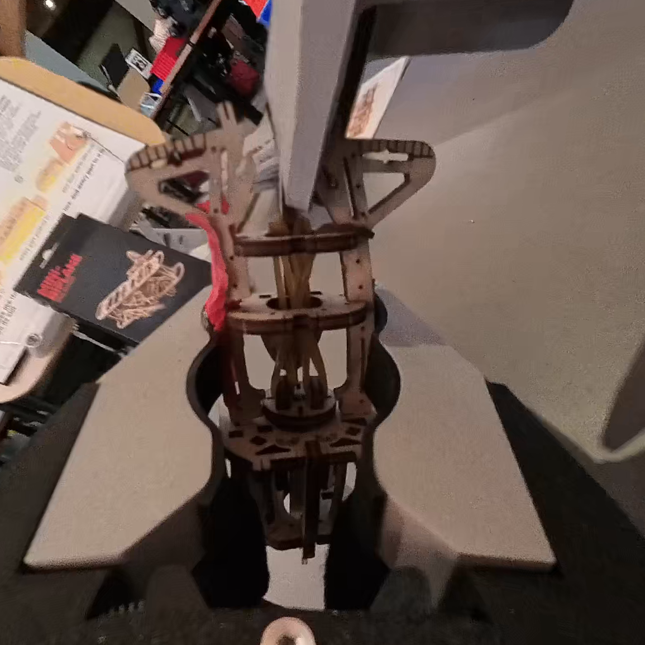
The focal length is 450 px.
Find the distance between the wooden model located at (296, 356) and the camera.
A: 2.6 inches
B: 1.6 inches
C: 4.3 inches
C
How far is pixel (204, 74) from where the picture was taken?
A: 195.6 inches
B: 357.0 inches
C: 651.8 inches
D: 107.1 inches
D
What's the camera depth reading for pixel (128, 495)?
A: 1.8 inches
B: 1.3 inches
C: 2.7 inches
C
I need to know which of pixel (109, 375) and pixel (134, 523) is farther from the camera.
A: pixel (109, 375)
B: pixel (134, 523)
A
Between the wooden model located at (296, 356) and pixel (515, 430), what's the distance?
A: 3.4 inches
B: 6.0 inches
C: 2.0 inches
C
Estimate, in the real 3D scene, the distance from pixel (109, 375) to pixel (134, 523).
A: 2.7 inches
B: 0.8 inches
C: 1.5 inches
C
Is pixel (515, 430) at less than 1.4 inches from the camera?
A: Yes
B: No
B
